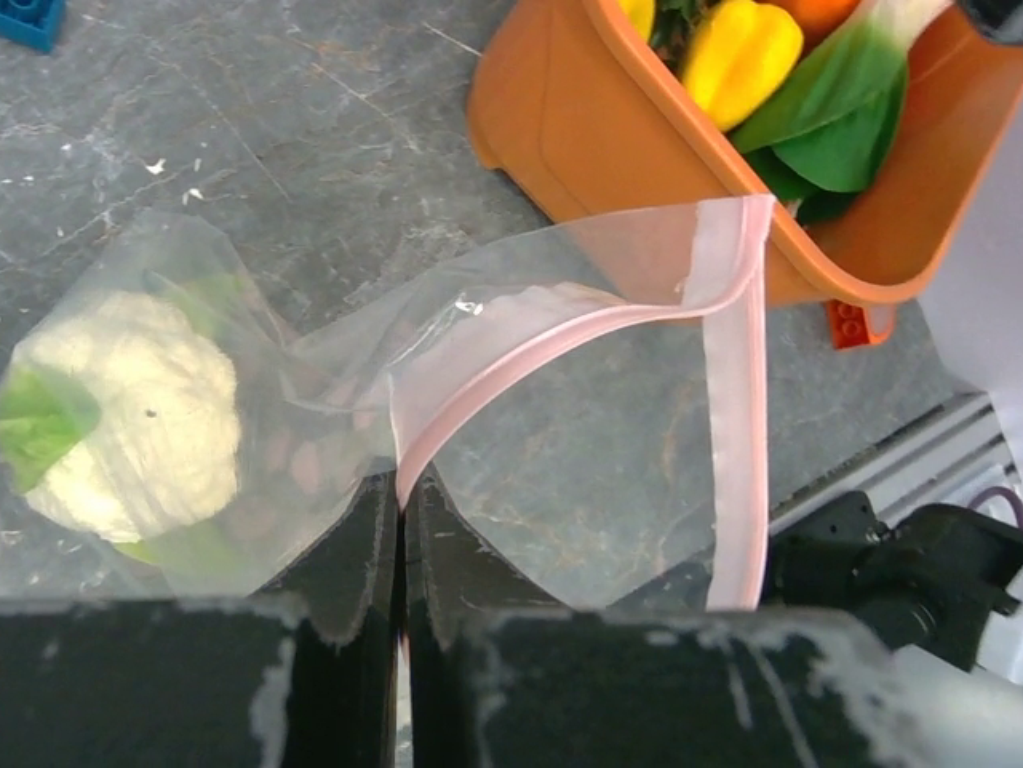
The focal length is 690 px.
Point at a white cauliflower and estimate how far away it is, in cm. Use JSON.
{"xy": [139, 480], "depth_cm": 32.3}
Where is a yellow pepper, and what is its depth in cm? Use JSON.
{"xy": [742, 56], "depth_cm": 45.8}
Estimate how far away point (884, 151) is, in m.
0.451
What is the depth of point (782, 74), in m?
0.463
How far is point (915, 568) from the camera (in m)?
0.399
